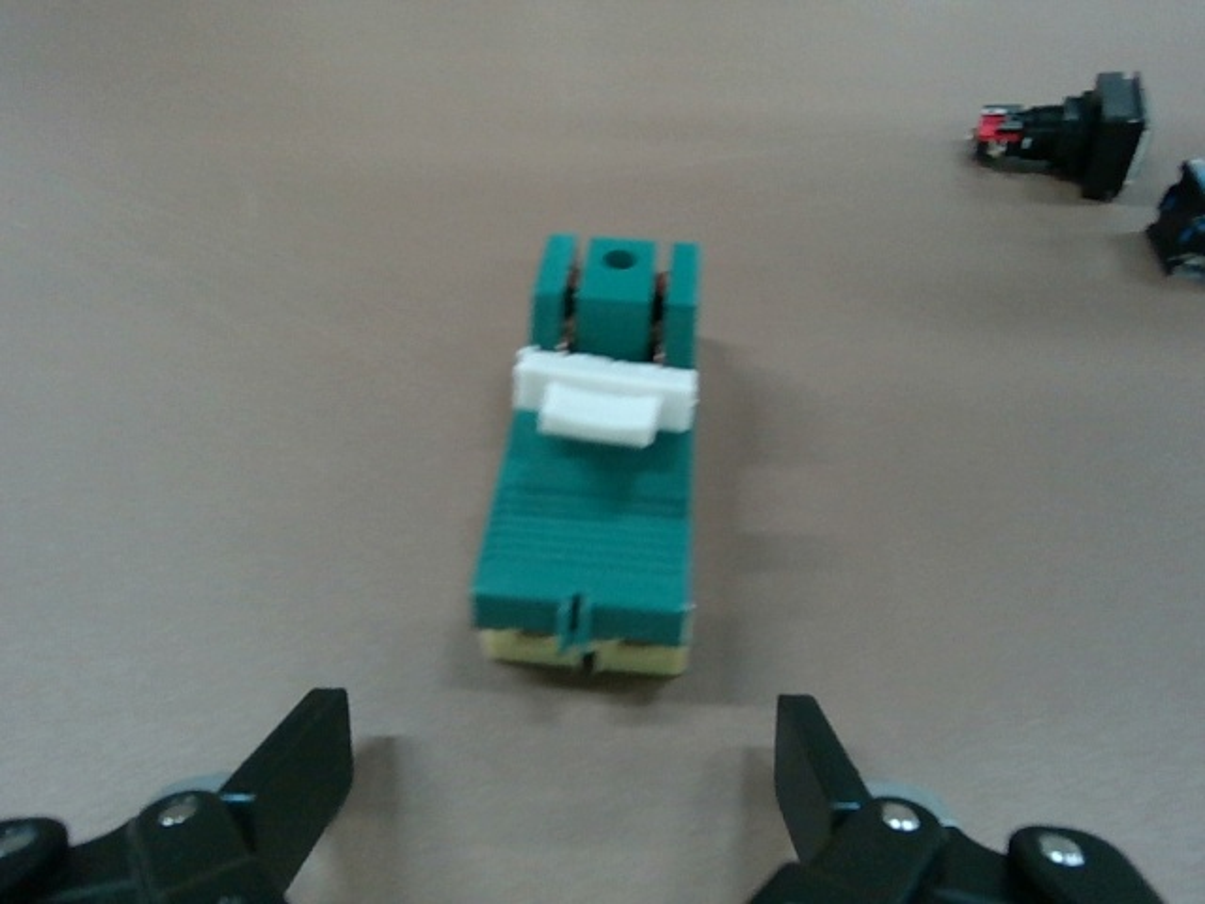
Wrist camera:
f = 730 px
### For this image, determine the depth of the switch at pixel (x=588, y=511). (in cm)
15.4 centimeters

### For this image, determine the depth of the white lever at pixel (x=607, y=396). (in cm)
15.1 centimeters

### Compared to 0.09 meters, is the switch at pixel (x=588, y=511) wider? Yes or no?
no

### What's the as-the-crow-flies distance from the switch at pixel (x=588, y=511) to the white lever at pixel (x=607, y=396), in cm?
2.4 centimeters

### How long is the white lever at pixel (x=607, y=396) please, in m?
0.038 meters

